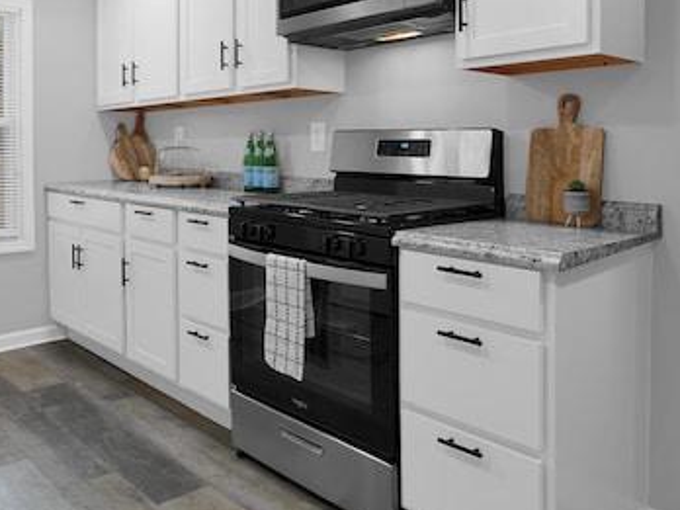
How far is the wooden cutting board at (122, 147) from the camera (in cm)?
413.3
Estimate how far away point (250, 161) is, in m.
3.232
